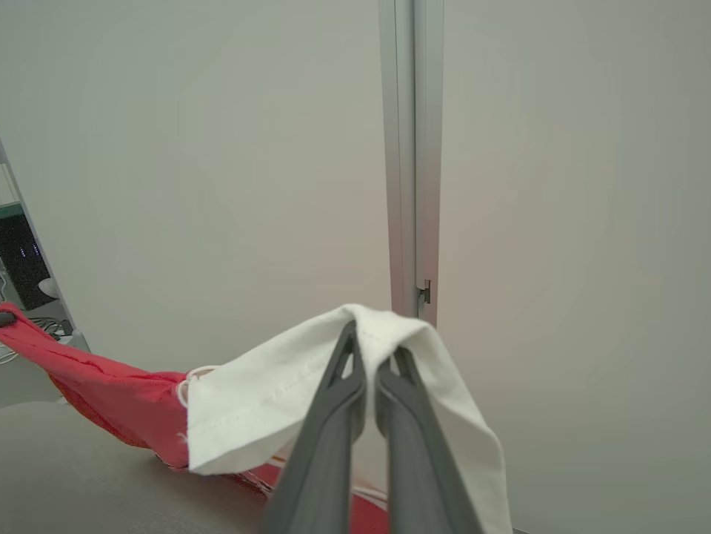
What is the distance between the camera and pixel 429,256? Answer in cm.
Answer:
45.0
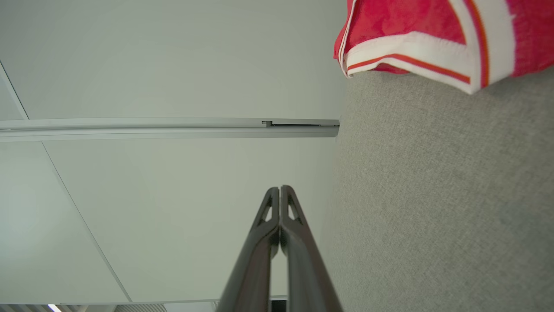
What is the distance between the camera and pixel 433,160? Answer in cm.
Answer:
15.5
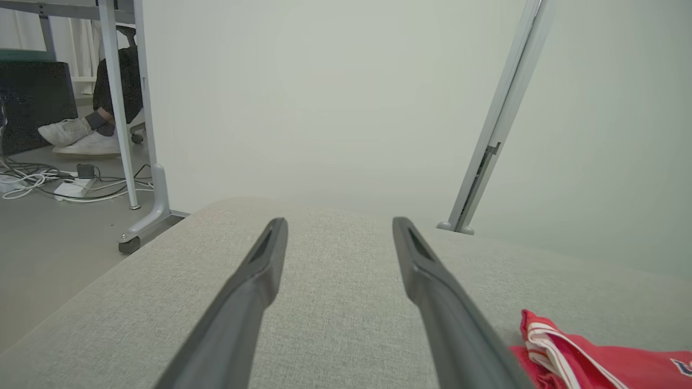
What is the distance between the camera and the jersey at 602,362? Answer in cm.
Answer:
21.1
